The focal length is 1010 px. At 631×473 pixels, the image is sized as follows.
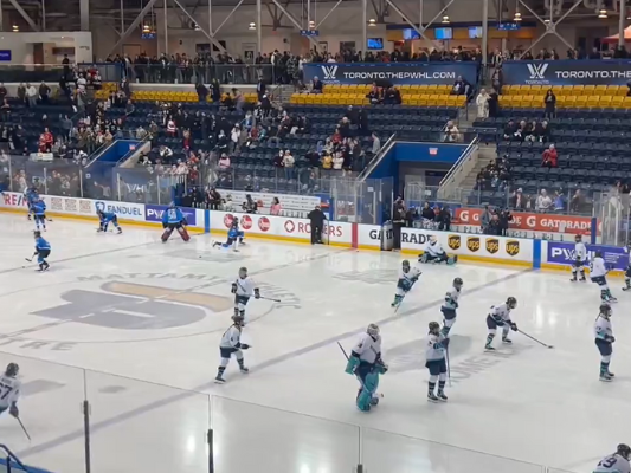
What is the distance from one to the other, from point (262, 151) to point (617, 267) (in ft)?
44.1

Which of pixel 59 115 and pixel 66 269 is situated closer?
pixel 66 269

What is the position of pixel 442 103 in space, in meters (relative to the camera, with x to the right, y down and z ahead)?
(4.05, -4.26, 32.33)

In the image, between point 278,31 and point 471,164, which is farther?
point 278,31

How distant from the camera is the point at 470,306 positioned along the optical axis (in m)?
19.1

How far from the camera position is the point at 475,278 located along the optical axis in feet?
72.6

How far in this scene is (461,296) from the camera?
20.1 m

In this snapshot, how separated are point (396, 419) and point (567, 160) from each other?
1673cm

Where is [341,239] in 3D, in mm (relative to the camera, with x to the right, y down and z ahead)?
(682, 78, 26479)

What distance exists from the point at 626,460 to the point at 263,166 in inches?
928

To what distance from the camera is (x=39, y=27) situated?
4628cm

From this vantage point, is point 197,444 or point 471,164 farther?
point 471,164

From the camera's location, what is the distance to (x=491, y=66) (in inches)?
1298

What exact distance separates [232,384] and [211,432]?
17.6ft

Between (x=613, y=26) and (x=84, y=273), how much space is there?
23.0 metres

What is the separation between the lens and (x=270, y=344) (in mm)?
16024

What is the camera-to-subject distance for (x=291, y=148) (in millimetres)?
31884

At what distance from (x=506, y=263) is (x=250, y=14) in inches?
945

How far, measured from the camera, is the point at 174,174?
29904 mm

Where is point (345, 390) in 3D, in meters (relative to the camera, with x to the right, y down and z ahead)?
(0.39, 2.06, 13.49)

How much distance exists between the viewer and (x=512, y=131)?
28852 mm

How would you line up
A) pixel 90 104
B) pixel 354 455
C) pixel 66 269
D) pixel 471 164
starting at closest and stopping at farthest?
pixel 354 455, pixel 66 269, pixel 471 164, pixel 90 104

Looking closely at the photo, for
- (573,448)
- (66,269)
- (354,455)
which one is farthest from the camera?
(66,269)
